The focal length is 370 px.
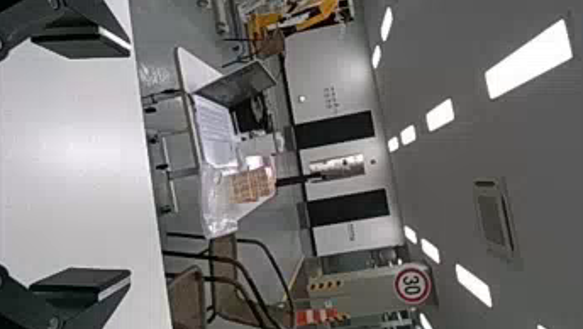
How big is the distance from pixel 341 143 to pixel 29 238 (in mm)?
9229

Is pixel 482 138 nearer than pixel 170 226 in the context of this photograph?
No

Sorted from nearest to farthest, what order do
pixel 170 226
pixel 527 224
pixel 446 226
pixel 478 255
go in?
pixel 170 226, pixel 527 224, pixel 478 255, pixel 446 226

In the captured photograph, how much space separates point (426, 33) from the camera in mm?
5199

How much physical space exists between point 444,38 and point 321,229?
253.44 inches

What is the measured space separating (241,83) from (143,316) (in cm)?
90.3

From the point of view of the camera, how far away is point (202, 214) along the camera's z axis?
1050 millimetres

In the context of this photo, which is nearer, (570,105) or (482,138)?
(570,105)

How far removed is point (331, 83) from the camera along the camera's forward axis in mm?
9346

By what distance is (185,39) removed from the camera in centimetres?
330.4

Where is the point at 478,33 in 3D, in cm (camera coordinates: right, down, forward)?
(185.5, -130.4, 359.3)

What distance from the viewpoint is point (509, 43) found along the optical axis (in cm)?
305.0

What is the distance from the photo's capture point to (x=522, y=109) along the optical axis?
118.29 inches

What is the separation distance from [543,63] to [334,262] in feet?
26.68

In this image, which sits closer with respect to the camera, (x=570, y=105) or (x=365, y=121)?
(x=570, y=105)

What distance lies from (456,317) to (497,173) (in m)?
3.57

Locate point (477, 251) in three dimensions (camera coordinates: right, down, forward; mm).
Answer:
(2388, 1125, 4701)

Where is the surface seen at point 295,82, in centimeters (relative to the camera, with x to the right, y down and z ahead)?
(10.8, -212.8, 950.2)

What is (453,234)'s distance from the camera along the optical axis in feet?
18.27

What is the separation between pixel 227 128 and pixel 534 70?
8.174 feet

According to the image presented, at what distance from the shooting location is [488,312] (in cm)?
464.2

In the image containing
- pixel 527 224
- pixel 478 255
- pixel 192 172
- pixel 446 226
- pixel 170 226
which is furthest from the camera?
pixel 446 226

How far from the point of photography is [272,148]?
1.60m
